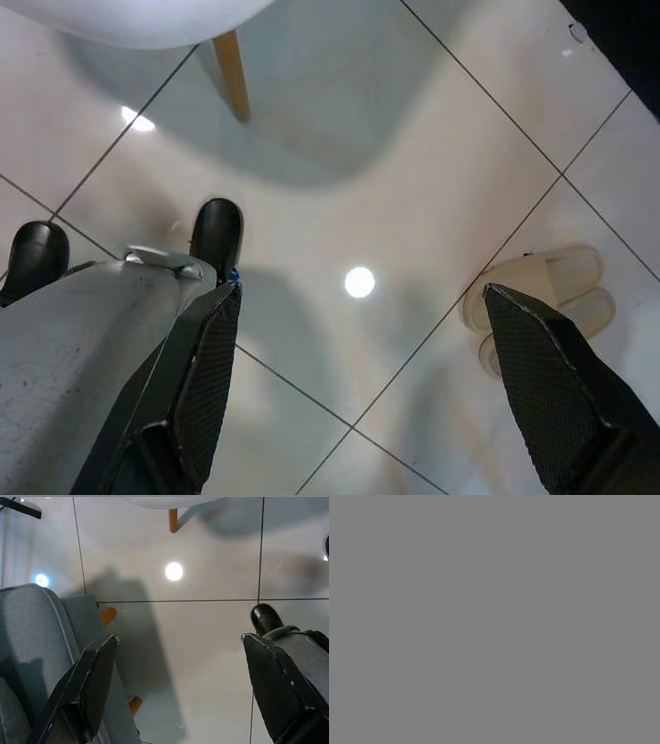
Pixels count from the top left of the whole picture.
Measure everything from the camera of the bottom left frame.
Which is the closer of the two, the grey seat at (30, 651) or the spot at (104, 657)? The spot at (104, 657).
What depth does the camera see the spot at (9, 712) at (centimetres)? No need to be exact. 33 centimetres or so.
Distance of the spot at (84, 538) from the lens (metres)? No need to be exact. Somewhere near 0.76 metres.
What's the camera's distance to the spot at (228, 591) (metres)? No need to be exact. Looks like 0.63 metres.
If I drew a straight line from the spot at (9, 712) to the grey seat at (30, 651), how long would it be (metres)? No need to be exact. roughly 0.10 metres
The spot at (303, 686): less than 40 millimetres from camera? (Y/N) N
